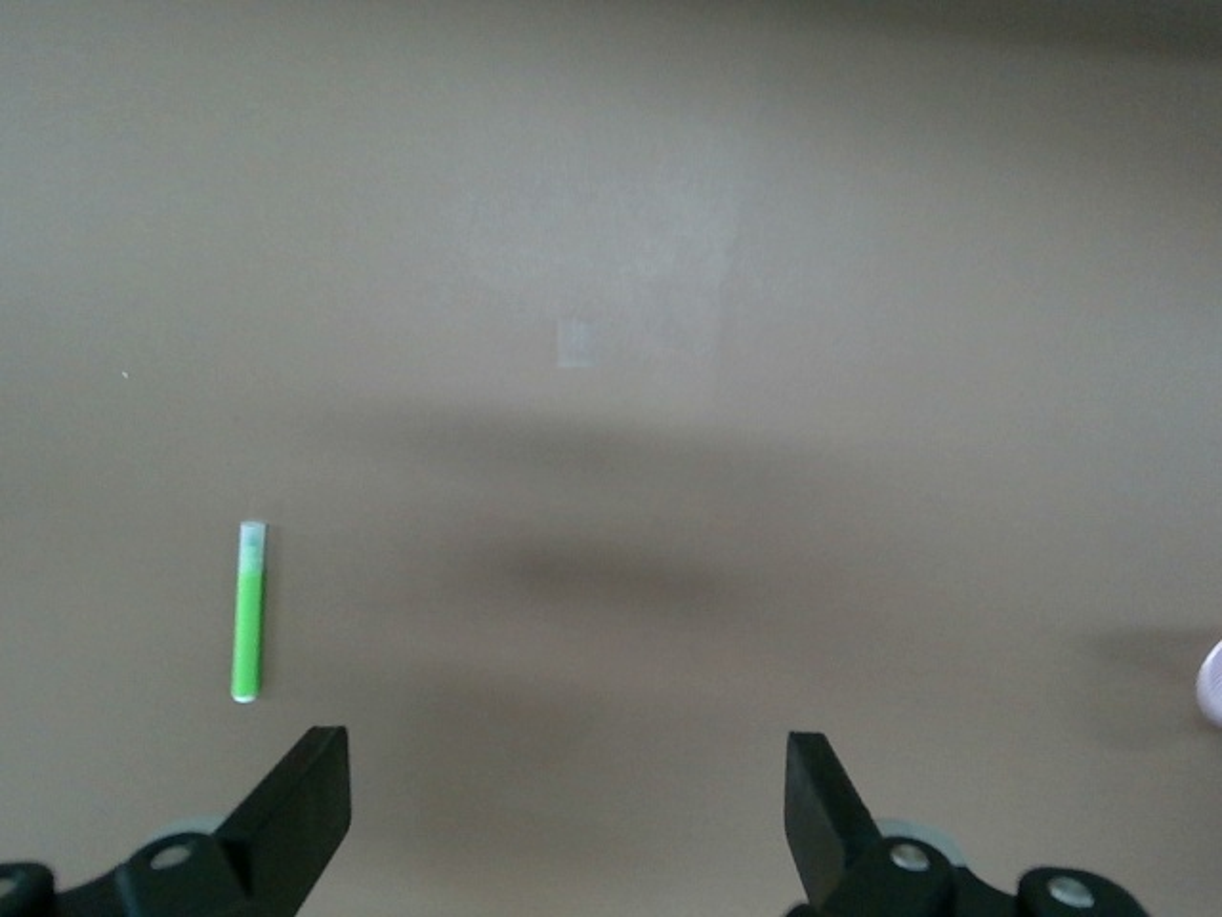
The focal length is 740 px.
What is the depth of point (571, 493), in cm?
50.3
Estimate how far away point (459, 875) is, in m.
0.558
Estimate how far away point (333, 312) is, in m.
0.484
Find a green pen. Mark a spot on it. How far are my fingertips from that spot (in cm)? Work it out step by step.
Where the fingertips would meet: at (570, 746), depth ≈ 16.4 cm
Green pen: at (245, 612), depth ≈ 51.8 cm
Forward = object depth − fingertip depth = 51.8 − 16.4 = 35.4 cm
Right of the fingertips ≈ -25.1 cm
Down from the fingertips ≈ 4.0 cm
Straight-line distance = √(forward² + right² + down²) = √(35.4² + (-25.1)² + 4.0²) = 43.6 cm
